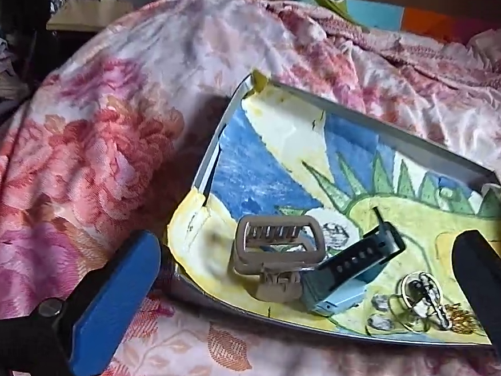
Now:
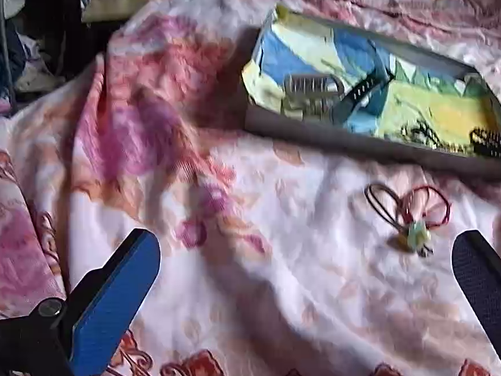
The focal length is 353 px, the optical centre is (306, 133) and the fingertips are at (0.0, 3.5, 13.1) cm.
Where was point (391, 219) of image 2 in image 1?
out of view
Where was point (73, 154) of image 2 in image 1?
out of view
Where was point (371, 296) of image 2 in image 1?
out of view
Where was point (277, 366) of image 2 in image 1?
out of view
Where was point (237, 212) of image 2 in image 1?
out of view
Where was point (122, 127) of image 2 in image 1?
[5, 273]
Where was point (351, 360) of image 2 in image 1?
out of view
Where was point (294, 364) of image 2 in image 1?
out of view
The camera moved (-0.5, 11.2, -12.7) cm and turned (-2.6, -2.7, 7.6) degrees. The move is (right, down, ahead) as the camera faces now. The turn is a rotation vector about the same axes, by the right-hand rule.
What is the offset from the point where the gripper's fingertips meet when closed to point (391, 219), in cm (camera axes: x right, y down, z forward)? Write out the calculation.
Match in image 1: out of view, so can't triangulate
Estimated depth ~ 28.4 cm
Right of the camera ~ 7.1 cm
Down from the camera ~ 7.2 cm
From the fingertips = (right, down, depth) - fingertips = (7.1, 7.2, 28.4) - (0.0, 3.5, 13.1) = (7.1, 3.7, 15.3) cm
Between the fingers? no
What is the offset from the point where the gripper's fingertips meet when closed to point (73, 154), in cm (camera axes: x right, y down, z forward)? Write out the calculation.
Match in image 1: out of view, so can't triangulate
Estimated depth ~ 22.8 cm
Right of the camera ~ -17.9 cm
Down from the camera ~ 1.6 cm
From the fingertips = (right, down, depth) - fingertips = (-17.9, 1.6, 22.8) - (0.0, 3.5, 13.1) = (-17.9, -1.9, 9.7) cm
Between the fingers? no
